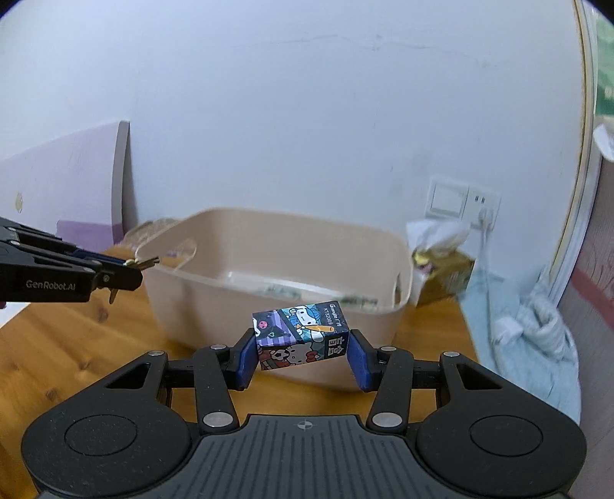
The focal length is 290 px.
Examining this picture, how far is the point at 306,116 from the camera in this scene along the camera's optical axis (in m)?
0.54

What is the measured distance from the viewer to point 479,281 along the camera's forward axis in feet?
1.86

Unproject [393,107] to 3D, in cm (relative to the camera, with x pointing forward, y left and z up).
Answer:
(49.5, -17.8, 33.1)

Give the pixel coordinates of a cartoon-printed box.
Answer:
(301, 335)

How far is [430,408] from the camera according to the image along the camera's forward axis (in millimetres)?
247

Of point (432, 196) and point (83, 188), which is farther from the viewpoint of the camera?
point (83, 188)

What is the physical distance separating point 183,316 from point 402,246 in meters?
0.27

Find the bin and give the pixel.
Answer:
(269, 307)

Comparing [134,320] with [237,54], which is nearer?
[134,320]

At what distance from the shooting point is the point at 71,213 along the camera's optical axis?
2.229 feet

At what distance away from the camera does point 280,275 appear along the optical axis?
0.45 meters

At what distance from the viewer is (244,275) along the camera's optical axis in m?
0.47

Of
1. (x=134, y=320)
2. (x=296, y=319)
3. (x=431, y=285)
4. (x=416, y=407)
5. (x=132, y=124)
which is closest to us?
(x=296, y=319)

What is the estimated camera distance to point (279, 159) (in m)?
0.60

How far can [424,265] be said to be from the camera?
422mm

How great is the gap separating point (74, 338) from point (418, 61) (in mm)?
771

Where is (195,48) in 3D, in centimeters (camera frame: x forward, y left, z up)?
(49.8, 26.7, 53.3)

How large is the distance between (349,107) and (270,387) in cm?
52.9

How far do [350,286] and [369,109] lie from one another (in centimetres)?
36.6
